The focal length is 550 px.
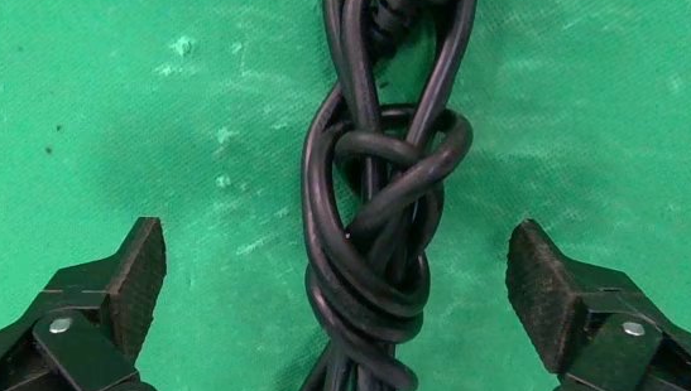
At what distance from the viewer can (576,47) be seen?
0.470 feet

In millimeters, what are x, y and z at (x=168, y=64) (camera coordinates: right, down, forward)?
(-47, -35, 144)

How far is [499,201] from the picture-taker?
0.503 ft

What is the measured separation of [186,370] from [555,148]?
12.5 centimetres

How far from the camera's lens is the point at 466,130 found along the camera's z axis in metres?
0.130

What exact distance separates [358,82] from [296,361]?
86 mm

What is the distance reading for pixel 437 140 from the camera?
0.468ft

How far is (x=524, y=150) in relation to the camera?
150 mm

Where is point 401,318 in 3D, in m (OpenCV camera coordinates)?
(0.014, 0.031, 0.137)

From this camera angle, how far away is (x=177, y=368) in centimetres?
16.6

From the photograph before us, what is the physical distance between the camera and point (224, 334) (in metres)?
0.163

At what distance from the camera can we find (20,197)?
152 millimetres

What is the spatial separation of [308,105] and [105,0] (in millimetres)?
60

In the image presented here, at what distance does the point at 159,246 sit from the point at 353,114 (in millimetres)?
63
